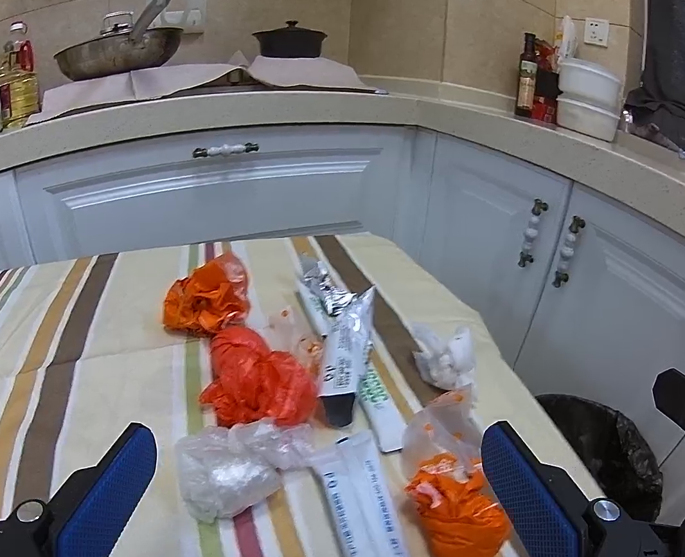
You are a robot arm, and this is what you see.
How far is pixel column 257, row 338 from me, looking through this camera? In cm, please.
26.2 centimetres.
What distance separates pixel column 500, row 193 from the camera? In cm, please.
65.8 centimetres.
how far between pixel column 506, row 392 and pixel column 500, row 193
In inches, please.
18.5 inches.
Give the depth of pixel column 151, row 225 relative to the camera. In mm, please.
664 millimetres.
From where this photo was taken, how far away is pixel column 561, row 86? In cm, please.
83.5 centimetres.
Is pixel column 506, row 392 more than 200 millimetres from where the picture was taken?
Yes.
